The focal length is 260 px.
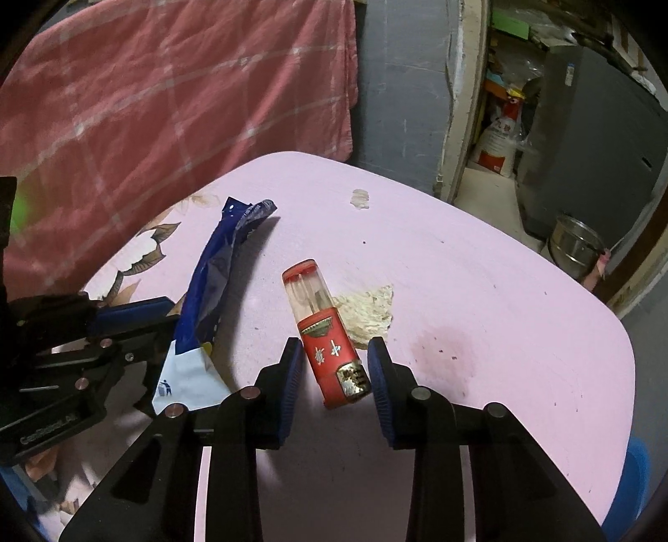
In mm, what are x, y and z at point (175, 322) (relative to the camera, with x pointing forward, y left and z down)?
(112, 79, 23)

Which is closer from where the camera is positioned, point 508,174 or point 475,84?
point 475,84

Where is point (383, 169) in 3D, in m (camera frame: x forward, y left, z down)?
(0.650, -0.141, -0.297)

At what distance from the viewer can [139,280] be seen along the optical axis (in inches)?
6.12

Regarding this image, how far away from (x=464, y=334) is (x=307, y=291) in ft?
0.30

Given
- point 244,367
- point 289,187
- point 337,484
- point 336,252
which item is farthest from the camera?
point 289,187

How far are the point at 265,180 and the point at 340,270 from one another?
0.13 m

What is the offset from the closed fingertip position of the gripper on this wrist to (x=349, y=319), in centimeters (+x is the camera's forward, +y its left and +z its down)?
(0.8, -0.8, -1.4)

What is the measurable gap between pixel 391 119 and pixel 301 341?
1.974 feet

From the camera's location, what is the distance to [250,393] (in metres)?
0.08

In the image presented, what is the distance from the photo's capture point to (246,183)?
22.5 cm

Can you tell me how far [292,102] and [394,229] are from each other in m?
0.29

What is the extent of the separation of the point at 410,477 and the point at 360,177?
0.23 metres

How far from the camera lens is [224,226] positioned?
133 mm

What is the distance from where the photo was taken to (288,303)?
144 mm

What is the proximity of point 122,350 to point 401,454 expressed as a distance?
13.6 cm

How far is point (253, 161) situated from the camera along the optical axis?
253 mm

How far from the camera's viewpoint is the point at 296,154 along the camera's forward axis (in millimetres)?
257

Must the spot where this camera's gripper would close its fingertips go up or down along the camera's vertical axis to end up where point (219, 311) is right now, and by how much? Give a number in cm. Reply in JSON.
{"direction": "up", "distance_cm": 1.9}

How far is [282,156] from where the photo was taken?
0.26 metres

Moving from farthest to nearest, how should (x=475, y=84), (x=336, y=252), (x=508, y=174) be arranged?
(x=508, y=174)
(x=475, y=84)
(x=336, y=252)

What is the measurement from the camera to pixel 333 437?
10.0cm

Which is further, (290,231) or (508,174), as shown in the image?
(508,174)

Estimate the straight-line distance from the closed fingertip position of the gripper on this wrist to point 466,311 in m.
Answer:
0.08

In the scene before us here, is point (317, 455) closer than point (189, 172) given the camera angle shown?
Yes

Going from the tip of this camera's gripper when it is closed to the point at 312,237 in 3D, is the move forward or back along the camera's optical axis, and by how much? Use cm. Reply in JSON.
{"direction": "forward", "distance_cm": 4.6}

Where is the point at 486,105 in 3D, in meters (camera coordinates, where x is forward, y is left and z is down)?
(0.970, -0.842, -0.942)
